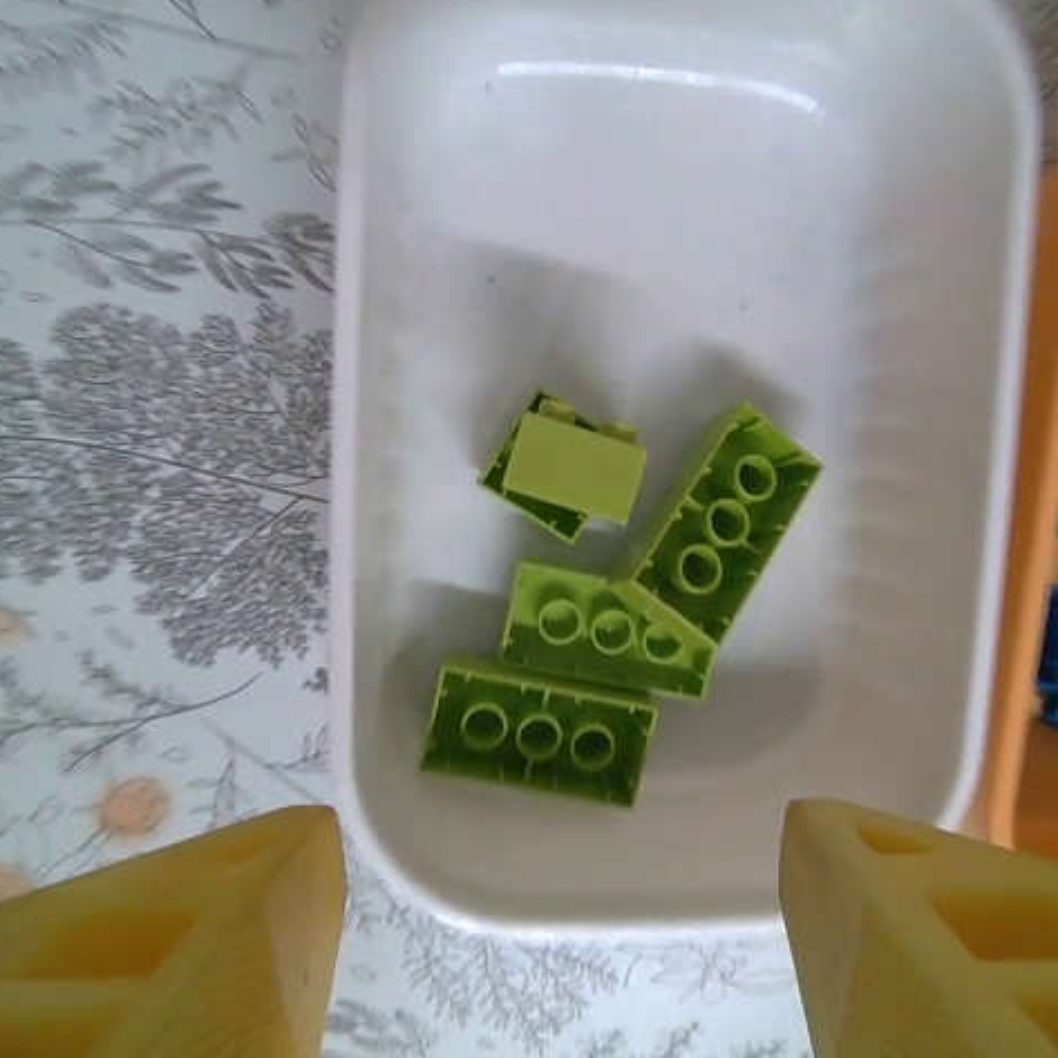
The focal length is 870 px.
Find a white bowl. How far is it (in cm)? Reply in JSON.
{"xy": [676, 209], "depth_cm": 26.0}
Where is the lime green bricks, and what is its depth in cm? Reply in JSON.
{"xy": [611, 627], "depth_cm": 25.9}
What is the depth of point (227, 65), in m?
0.244
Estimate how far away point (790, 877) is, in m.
0.091
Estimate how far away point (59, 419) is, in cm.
24.8
